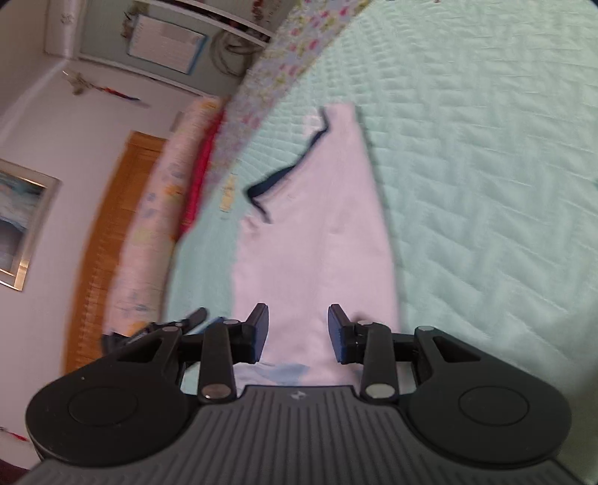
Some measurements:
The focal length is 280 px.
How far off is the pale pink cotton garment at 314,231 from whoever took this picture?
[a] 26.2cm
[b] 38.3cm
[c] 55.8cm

[a]

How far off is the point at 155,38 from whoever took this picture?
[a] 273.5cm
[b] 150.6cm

[b]

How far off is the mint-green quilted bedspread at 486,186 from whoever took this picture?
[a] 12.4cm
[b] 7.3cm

[a]

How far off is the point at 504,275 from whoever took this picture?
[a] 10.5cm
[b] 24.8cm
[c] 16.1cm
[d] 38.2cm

[a]

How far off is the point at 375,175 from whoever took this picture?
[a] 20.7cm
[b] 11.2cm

[a]

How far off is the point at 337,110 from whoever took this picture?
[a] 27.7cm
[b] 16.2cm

[a]

